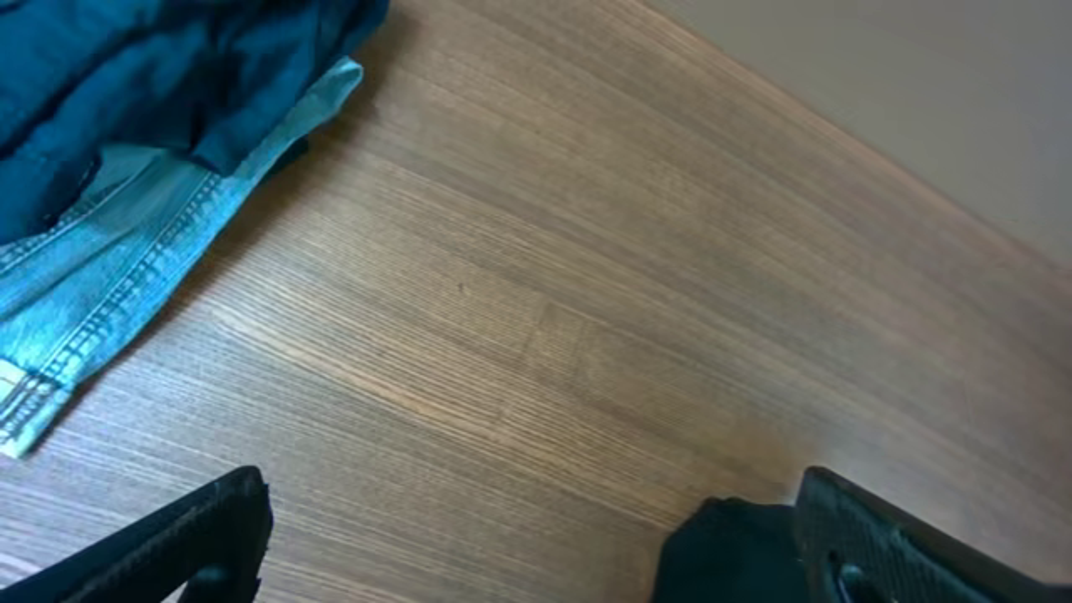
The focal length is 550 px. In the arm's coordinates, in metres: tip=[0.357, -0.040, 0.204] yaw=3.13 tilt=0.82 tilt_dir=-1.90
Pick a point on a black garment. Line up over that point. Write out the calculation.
Black garment: at (727, 560)
Spot straight below the gripper: (403, 482)
Gap right in the picture ≈ 0.196 m
Gap up in the picture ≈ -0.044 m
Picture right, in the arm's axes = (cos(yaw), sin(yaw)) = (cos(3.13), sin(3.13)) = (-1.000, 0.012)
Picture up, in the arm's axes = (-sin(yaw), cos(yaw)) = (-0.012, -1.000)
Move = gap right · picture right + gap up · picture up = 0.196 · (-1.000, 0.012) + (-0.044) · (-0.012, -1.000) = (-0.195, 0.046) m
Goal = tip + move = (0.357, -0.040) + (-0.195, 0.046) = (0.162, 0.006) m
Length of the move = √((-0.195)² + 0.046²) = 0.200 m
Lined up already (within 0.02 m)? 0.200 ≥ 0.02, so no
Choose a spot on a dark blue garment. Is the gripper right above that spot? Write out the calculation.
Dark blue garment: at (173, 74)
Spot straight below the gripper: (403, 482)
Gap right in the picture ≈ -0.117 m
Gap up in the picture ≈ 0.161 m
Picture right, in the arm's axes = (cos(yaw), sin(yaw)) = (cos(3.13), sin(3.13)) = (-1.000, 0.012)
Picture up, in the arm's axes = (-sin(yaw), cos(yaw)) = (-0.012, -1.000)
Move = gap right · picture right + gap up · picture up = -0.117 · (-1.000, 0.012) + 0.161 · (-0.012, -1.000) = (0.115, -0.162) m
Goal = tip + move = (0.357, -0.040) + (0.115, -0.162) = (0.472, -0.202) m
Length of the move = √(0.115² + (-0.162)²) = 0.199 m
Lined up (within 0.02 m)? 0.199 ≥ 0.02, so no
